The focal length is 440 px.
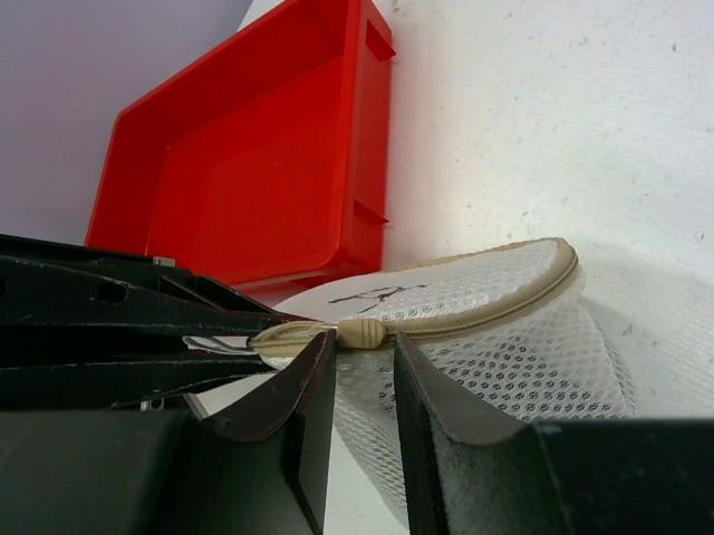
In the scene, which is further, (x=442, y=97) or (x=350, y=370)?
(x=442, y=97)

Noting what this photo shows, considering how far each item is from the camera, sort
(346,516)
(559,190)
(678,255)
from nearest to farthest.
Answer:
(678,255), (559,190), (346,516)

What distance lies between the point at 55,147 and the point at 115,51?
0.506ft

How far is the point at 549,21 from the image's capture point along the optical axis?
1.109 feet

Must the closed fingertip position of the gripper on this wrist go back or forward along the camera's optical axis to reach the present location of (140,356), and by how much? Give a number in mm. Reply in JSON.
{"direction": "forward", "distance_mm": 23}

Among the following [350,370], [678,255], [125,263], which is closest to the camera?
[350,370]

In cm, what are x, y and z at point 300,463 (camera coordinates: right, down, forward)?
(-1.1, 3.2, 7.4)

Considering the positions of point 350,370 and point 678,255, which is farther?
point 678,255

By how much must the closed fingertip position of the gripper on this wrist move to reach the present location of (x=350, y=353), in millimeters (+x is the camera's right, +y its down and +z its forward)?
(-4, 11, 11)

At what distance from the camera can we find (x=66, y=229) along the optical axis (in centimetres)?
64.4

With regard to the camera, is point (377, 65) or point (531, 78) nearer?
point (531, 78)

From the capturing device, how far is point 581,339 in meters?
0.206

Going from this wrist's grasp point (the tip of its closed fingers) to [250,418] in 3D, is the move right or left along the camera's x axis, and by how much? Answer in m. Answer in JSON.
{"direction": "left", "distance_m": 0.018}

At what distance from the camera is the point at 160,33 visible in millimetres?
614

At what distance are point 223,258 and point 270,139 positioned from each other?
0.486 ft

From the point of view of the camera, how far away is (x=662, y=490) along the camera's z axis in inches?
1.18

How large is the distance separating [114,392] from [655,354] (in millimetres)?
266

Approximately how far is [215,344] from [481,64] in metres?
0.321

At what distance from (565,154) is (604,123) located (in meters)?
0.031

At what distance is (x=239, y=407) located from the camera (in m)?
0.080

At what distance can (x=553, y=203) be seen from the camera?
11.77 inches

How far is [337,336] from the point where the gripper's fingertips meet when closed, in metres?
0.013

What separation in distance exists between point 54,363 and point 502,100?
1.100ft

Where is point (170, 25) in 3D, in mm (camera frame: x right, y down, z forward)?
(-279, -355, 617)

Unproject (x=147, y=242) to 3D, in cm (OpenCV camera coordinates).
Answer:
(-30.9, -4.5, 61.9)

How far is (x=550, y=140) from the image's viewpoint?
1.024 feet

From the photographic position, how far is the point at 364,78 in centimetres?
37.2
